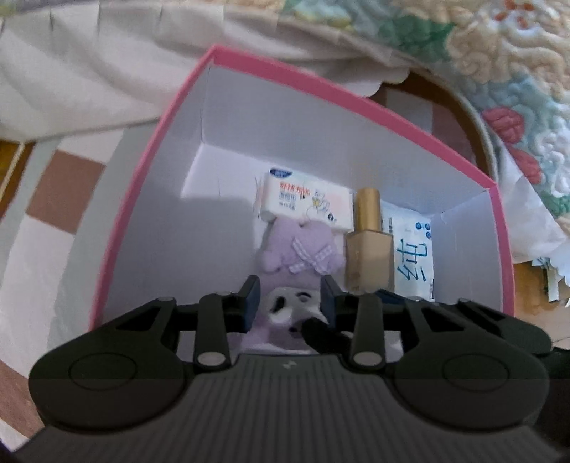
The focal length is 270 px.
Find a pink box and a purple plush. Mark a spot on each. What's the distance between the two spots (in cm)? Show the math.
Pink box: at (187, 237), depth: about 19.6 cm
Purple plush: at (298, 254), depth: about 19.6 cm
Difference in the image plane: about 8.6 cm
Depth difference = 19.6 - 19.6 = 0.0 cm
Total distance = sqrt(difference in the image plane^2 + depth difference^2) = sqrt(8.6^2 + 0.0^2) = 8.6 cm
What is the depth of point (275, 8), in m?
0.159
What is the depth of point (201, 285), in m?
0.189
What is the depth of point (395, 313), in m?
0.087
